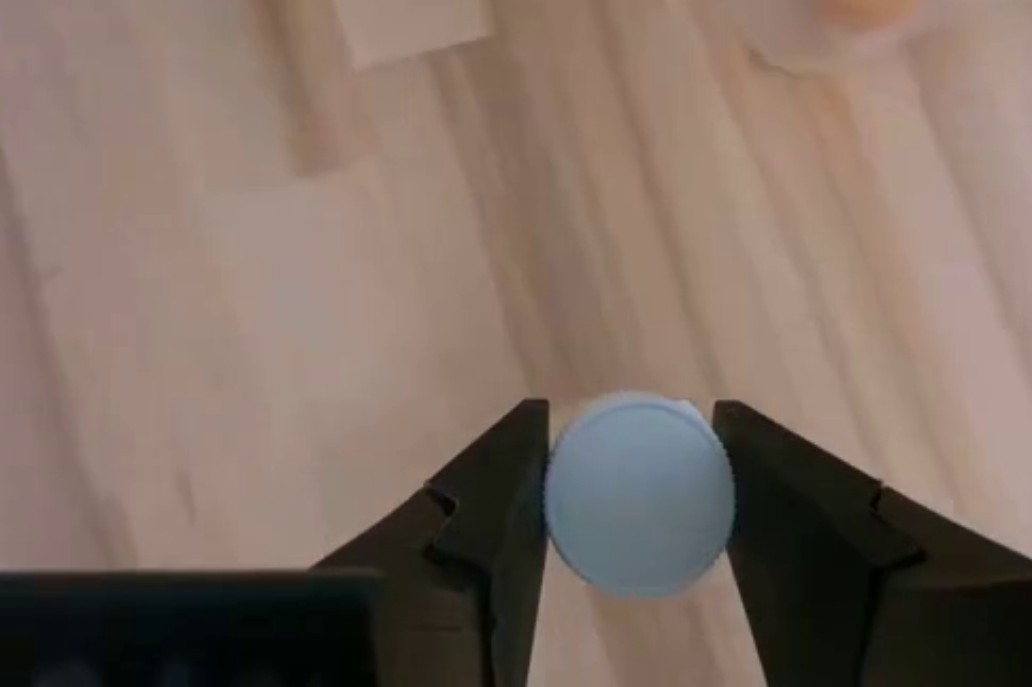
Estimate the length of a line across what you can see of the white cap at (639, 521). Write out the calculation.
Physical size ≈ 2.7 cm
Edges: (639, 394), (639, 596)
Size in the image = 596 - 394 = 202 px
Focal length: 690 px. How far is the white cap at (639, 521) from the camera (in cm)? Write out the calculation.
Depth = focal length × physical size / size in the image = 690 × 2.7 / 202 = 9.2 cm
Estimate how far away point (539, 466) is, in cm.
8.7
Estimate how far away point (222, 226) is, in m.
0.183
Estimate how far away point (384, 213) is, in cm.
18.8
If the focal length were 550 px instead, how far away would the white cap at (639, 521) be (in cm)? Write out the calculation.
Depth = focal length × physical size / size in the image = 550 × 2.7 / 202 = 7.4 cm
